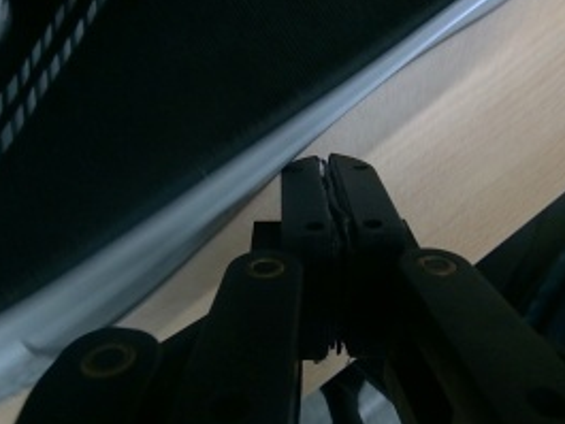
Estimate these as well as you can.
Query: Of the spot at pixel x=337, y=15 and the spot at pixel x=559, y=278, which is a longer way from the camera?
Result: The spot at pixel x=559, y=278.
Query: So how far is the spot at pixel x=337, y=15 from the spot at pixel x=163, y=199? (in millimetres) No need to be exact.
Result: 71 millimeters.
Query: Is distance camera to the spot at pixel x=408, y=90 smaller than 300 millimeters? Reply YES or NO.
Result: YES.
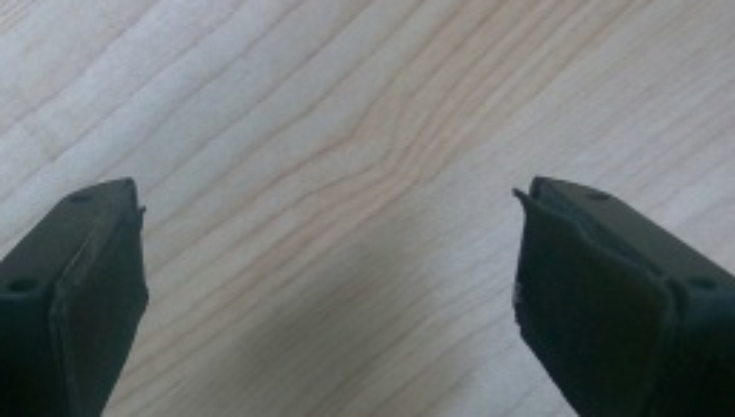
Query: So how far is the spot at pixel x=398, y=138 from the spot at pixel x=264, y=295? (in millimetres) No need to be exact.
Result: 47 millimeters.
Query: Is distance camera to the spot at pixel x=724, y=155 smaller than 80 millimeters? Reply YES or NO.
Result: NO.
